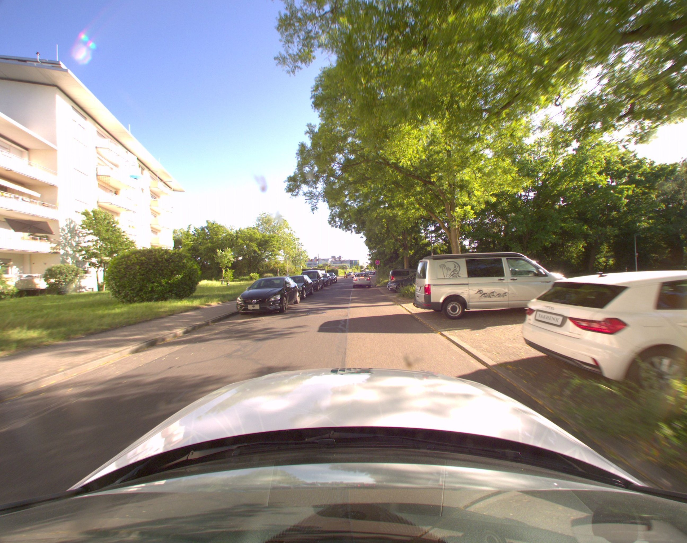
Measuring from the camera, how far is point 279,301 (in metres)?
9.95

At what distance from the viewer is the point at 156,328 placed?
7.54m

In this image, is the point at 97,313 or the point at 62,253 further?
the point at 62,253

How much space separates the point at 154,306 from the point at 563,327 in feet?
41.7

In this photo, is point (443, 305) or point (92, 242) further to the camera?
point (92, 242)

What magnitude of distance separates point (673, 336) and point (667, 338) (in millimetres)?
85

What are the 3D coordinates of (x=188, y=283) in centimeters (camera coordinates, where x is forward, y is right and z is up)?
(1354, -843, -72)

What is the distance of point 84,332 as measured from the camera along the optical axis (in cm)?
661

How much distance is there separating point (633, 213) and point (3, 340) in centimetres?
4264

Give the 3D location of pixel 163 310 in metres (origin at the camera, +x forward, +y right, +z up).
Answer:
(10.00, -7.21, -1.55)

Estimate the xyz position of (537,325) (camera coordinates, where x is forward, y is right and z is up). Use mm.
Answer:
(3949, 2905, -846)

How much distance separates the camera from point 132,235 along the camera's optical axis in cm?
2983

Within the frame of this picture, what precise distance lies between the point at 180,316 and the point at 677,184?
154ft

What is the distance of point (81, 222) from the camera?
21.1 meters

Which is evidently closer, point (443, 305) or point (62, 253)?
point (443, 305)

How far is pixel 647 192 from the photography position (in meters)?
25.9

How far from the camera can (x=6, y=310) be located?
10.2 m

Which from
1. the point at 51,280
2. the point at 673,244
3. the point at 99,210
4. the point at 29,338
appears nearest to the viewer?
the point at 29,338

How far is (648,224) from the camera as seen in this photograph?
25767mm

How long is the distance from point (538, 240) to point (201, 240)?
5585cm

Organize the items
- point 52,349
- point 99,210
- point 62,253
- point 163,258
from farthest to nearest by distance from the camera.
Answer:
point 99,210, point 62,253, point 163,258, point 52,349

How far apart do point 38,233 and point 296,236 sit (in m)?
46.1

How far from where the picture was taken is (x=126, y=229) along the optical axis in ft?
94.5
